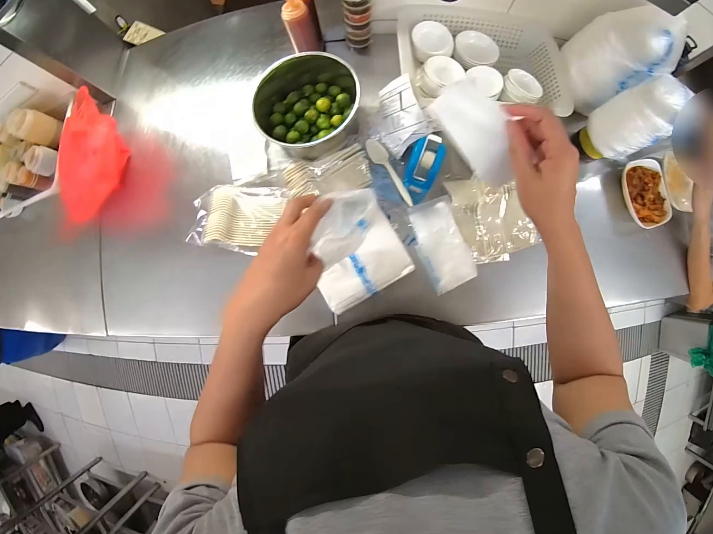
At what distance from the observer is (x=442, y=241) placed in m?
0.55

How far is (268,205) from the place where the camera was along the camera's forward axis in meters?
0.56

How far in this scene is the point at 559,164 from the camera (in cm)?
26.3

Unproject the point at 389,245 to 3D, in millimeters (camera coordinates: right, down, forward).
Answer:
(55, -37, 563)

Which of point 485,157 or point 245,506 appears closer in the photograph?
point 245,506

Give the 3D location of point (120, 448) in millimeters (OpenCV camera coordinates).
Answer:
(-1540, 1142, 1519)

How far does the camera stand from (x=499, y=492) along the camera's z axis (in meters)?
0.17

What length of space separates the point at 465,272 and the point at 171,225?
0.56 meters

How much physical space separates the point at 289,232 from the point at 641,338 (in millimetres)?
2095

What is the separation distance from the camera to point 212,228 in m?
0.57

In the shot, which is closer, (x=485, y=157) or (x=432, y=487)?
(x=432, y=487)

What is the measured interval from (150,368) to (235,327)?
5.252 feet

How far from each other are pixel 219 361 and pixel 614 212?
782 mm

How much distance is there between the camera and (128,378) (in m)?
1.50

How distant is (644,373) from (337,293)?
207.4 cm

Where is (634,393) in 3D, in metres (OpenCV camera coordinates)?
(1.688, 0.776, 1.417)

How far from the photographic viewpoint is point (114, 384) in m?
1.51

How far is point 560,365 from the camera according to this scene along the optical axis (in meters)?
0.36

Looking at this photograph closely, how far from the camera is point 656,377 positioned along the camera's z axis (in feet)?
4.54

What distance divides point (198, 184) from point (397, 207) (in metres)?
0.38
